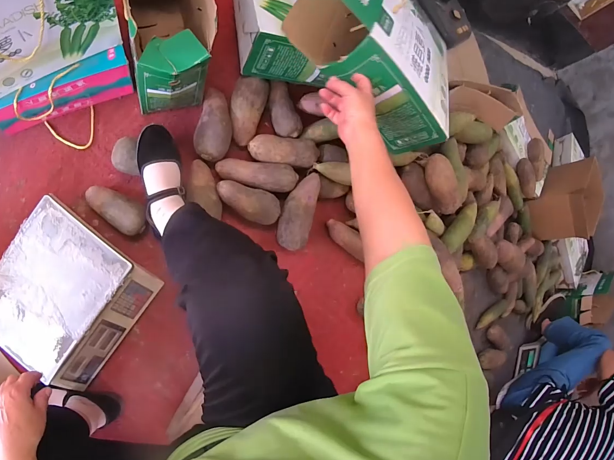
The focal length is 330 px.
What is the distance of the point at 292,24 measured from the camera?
50.7 centimetres

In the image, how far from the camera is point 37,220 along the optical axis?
0.475 meters

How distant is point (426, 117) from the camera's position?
55.7 cm

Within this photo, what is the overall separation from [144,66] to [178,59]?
0.062 meters

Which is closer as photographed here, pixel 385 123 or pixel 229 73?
pixel 385 123

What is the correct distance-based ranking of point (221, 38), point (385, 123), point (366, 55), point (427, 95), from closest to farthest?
point (366, 55) < point (427, 95) < point (385, 123) < point (221, 38)

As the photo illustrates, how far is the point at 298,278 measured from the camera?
2.567 ft

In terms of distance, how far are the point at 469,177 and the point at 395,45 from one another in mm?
487

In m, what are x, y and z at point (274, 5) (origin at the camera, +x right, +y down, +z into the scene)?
(-0.042, -0.473, 0.593)

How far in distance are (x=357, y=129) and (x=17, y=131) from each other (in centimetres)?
72.5

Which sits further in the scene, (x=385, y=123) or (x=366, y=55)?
(x=385, y=123)

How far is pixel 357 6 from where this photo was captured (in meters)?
0.431

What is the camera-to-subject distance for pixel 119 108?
633 mm

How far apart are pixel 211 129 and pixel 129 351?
522 millimetres

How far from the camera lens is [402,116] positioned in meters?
0.566

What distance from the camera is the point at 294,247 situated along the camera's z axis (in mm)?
739

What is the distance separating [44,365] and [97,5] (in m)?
0.695

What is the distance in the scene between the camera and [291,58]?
636 mm

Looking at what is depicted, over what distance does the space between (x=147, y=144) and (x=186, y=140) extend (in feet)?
0.458

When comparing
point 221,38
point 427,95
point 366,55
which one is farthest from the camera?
point 221,38

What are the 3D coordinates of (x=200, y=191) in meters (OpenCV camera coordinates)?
(-0.212, -0.076, 0.637)

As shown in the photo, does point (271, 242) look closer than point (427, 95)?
No

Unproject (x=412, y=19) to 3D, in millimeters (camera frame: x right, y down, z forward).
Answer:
(240, -401, 550)
